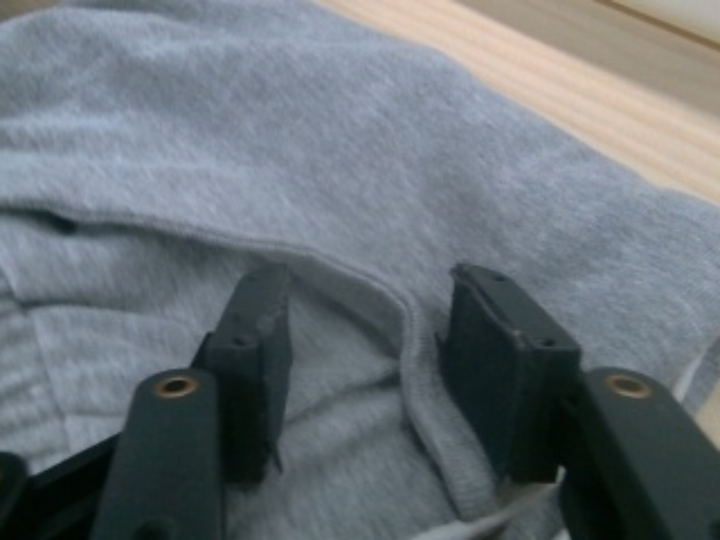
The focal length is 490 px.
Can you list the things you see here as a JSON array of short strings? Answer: ["grey fabric", "black gripper fingers", "light wooden surface"]
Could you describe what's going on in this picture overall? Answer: A robot gripper with two dark fingers is held open close to some rumpled heathered fabric. The cloth has folds and a raised seam or edge running through it, and it lies on a pale wooden surface that shows at the upper right.
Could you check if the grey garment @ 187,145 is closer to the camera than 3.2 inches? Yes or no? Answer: no
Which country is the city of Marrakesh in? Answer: Morocco
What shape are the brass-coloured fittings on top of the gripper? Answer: They are round, like small rings with a hole in the middle.
